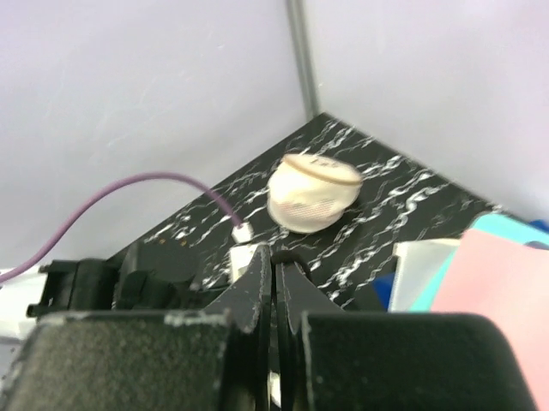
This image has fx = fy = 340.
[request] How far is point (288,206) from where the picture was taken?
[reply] Approximately 658 millimetres.
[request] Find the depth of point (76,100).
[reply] I'd estimate 591 millimetres.
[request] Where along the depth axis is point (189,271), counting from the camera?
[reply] It's roughly 345 millimetres from the lens.
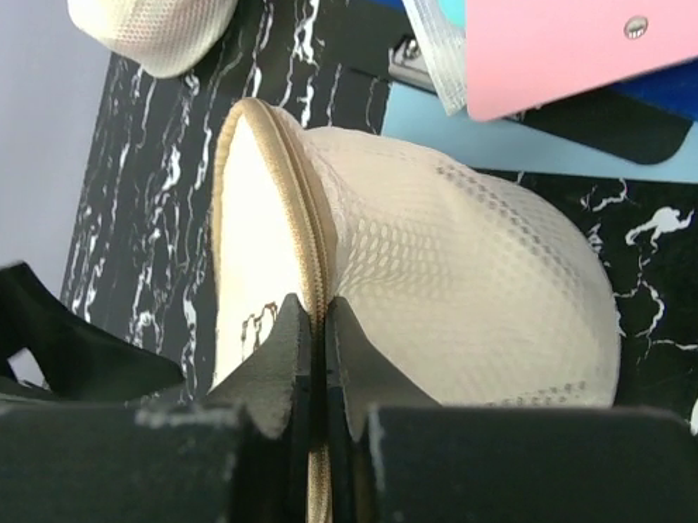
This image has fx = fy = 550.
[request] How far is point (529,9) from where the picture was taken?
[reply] Approximately 230 millimetres.
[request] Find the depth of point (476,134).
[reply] I'd estimate 266 millimetres.
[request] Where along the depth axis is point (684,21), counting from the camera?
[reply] It's roughly 186 millimetres from the lens.
